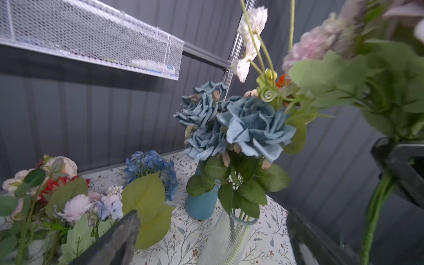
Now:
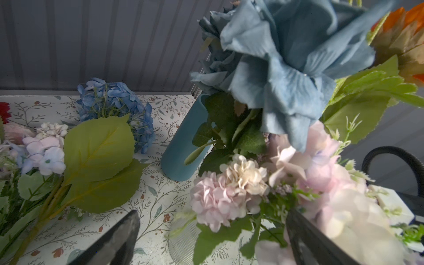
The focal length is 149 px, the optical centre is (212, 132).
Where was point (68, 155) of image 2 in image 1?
[124, 205]
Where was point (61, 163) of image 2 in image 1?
[121, 211]
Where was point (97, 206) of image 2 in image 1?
[143, 243]
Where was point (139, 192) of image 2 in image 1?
[171, 232]
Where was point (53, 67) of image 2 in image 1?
[109, 150]
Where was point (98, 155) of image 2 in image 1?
[141, 203]
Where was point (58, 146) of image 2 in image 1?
[119, 200]
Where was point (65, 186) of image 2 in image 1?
hidden
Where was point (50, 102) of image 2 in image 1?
[107, 174]
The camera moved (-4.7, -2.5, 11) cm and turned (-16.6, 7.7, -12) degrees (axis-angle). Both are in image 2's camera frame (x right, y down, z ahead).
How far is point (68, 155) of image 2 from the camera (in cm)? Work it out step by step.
Same point in image 1: (124, 205)
Lens distortion: small, but non-square pixels can throw off triangulation
Estimated depth ≈ 23.2 cm
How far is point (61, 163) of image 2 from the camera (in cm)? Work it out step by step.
Same point in image 1: (121, 211)
Lens distortion: small, but non-square pixels can throw off triangulation
Estimated depth ≈ 22.0 cm
